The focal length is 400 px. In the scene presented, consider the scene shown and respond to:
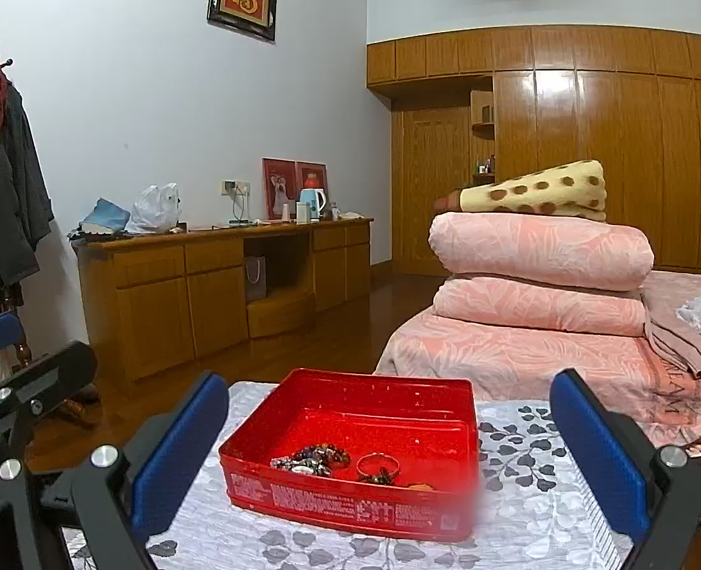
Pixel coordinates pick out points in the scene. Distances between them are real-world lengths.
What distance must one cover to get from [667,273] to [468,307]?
1.542 metres

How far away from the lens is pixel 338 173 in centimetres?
345.6

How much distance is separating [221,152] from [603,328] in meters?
2.309

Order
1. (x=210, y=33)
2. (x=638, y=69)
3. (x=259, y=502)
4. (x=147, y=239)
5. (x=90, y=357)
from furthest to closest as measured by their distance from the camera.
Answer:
(x=638, y=69) → (x=210, y=33) → (x=147, y=239) → (x=259, y=502) → (x=90, y=357)

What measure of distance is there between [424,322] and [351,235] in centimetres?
187.4

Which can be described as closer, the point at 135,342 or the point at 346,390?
the point at 346,390

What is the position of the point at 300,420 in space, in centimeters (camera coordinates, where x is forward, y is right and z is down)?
(53.6, -7.4, 19.2)

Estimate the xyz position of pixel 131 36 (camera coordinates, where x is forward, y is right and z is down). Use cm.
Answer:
(160.3, -125.2, -132.3)

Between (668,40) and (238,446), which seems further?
(668,40)

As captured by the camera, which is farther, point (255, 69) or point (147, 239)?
point (255, 69)

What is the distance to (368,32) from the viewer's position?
356.7cm

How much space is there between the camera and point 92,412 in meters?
1.360

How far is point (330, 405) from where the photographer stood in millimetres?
551

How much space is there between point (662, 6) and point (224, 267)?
13.625 ft

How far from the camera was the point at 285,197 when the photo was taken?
288.4 centimetres

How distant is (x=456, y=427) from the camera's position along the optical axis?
1.640 ft

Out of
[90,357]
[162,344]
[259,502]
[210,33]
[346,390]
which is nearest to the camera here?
[90,357]

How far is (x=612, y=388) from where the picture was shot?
711mm

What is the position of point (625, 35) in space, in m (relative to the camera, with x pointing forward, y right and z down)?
(2.286, 2.344, -2.170)

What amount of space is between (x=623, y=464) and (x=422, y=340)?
0.943 metres

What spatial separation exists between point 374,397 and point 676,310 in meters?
1.038

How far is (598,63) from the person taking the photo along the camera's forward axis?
2.494 meters

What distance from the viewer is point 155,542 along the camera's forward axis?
28.3 cm
